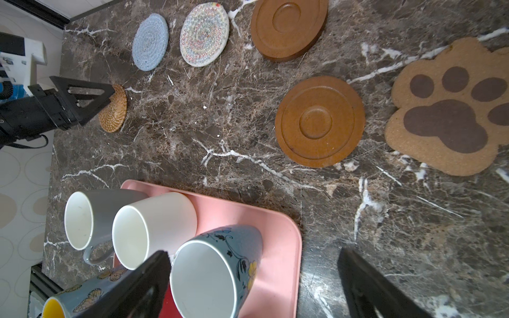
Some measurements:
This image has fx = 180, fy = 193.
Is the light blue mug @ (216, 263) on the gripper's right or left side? left
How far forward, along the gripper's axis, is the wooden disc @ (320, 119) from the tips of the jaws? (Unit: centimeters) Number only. 16.3
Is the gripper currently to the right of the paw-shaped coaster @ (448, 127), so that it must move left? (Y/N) N
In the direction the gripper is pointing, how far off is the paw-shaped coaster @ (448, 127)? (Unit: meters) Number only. 0.111
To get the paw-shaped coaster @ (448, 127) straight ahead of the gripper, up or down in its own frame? up
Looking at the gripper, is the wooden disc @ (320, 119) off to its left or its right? right
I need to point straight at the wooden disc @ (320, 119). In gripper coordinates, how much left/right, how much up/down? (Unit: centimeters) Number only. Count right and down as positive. 8.8, -2.5
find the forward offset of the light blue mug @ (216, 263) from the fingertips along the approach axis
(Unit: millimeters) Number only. 89
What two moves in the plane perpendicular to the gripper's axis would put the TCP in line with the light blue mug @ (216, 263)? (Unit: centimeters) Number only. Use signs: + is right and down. -4.8, 13.3
